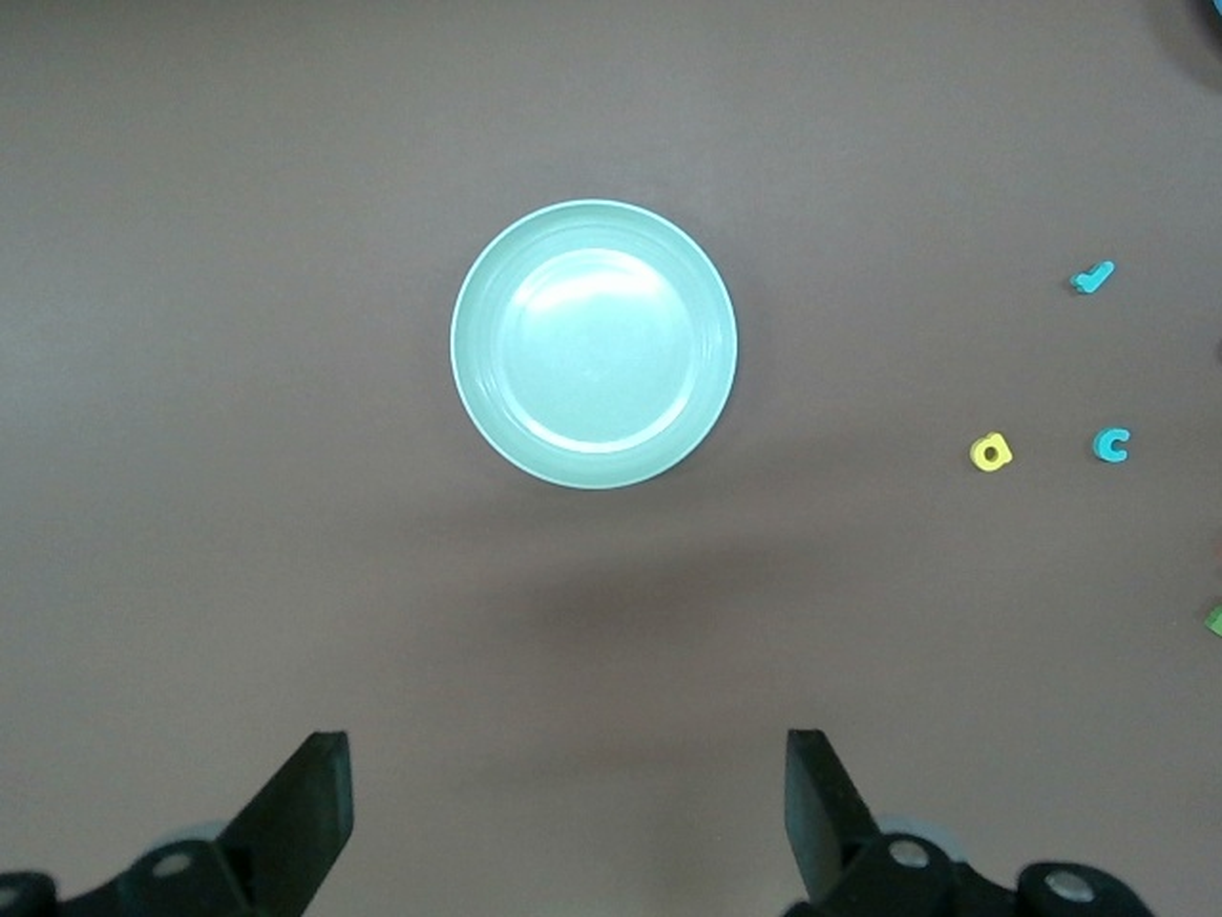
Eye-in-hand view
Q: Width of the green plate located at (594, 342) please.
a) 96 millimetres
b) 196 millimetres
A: b)
